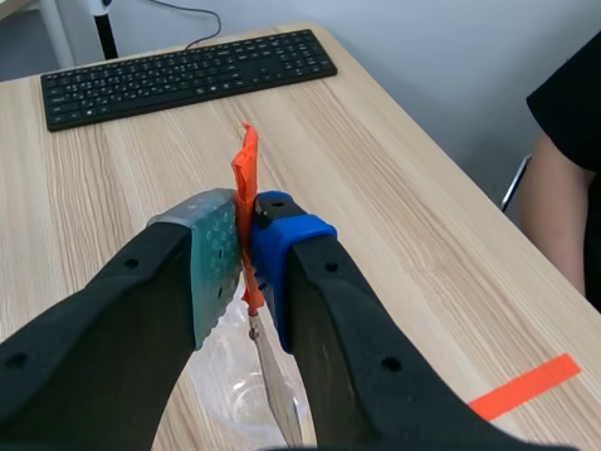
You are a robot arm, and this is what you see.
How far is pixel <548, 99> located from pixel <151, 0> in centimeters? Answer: About 72.6 centimeters
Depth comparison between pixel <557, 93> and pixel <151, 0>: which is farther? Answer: Pixel <151, 0>
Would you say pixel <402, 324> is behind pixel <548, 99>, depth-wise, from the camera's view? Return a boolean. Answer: False
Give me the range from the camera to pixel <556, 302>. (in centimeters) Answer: About 51.4 centimeters
